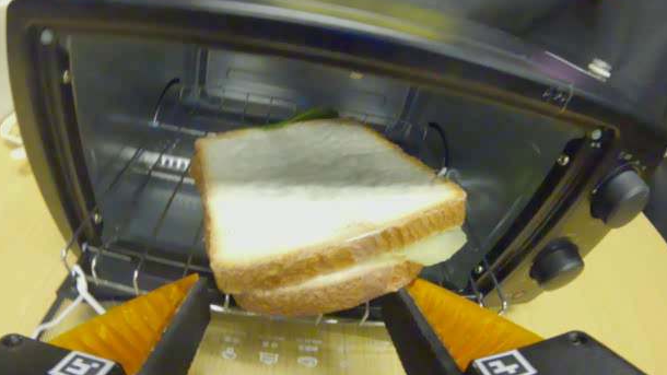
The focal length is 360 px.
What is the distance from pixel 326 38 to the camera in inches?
4.16

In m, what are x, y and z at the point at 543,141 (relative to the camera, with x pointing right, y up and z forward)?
(0.115, 0.025, 0.169)

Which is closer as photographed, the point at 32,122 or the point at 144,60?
the point at 32,122

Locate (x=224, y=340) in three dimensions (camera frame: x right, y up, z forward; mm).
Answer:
(-66, -114, 203)

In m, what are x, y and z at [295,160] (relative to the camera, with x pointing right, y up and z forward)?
(-0.019, 0.016, 0.180)

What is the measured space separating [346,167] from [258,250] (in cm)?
6.6

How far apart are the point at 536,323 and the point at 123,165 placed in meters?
0.36

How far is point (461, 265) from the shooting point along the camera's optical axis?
0.23m

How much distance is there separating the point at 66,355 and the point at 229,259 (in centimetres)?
7.7

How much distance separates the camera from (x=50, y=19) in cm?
9.1

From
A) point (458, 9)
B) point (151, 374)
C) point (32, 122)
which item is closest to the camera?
point (151, 374)

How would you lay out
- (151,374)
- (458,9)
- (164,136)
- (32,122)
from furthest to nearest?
1. (458,9)
2. (164,136)
3. (32,122)
4. (151,374)

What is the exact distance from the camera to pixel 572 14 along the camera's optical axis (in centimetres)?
58.2

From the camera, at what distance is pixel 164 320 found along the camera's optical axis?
0.358ft

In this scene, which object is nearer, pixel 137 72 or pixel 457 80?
pixel 457 80

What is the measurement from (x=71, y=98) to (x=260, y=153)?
4.10 inches

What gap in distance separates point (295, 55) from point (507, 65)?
7.7 cm

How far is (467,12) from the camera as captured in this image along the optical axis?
58.4cm

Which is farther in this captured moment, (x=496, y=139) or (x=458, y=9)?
(x=458, y=9)

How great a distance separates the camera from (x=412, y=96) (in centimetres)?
35.9

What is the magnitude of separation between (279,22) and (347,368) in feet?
0.73

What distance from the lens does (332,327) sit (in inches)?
9.05

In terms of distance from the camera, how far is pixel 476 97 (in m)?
0.12
